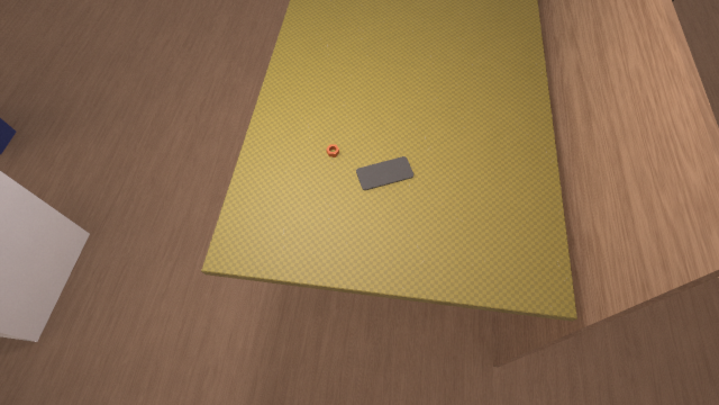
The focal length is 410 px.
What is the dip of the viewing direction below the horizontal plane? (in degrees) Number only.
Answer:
61
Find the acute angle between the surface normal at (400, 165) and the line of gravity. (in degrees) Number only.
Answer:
0
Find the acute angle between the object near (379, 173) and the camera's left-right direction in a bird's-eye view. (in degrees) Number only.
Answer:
17
